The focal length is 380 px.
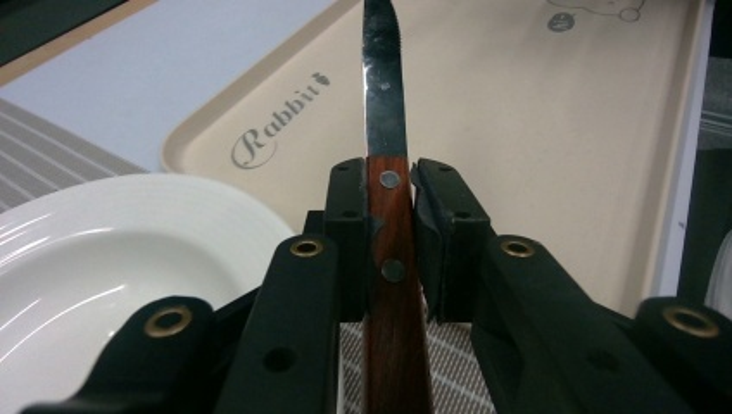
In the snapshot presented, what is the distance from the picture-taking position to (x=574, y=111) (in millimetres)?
229

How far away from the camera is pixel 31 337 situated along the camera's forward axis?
0.165 meters

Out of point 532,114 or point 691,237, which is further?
point 532,114

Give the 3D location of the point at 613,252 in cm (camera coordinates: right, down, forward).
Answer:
(11.2, 2.1, 16.9)

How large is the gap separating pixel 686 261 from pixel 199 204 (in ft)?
0.730

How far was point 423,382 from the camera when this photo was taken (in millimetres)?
80

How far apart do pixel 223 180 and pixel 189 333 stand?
178mm

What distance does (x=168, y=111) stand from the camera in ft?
0.912

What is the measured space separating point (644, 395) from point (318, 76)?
27.5 centimetres

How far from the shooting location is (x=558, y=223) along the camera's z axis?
18.0cm

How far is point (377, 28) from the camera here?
0.445 feet

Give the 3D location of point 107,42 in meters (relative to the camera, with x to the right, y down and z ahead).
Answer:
(-0.251, -0.160, 0.361)

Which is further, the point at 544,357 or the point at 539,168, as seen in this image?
the point at 539,168

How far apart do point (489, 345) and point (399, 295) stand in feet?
0.079

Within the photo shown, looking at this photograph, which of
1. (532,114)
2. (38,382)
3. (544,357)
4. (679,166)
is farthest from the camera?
(532,114)

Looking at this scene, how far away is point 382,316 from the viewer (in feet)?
0.286

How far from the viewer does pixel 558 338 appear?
5.3cm
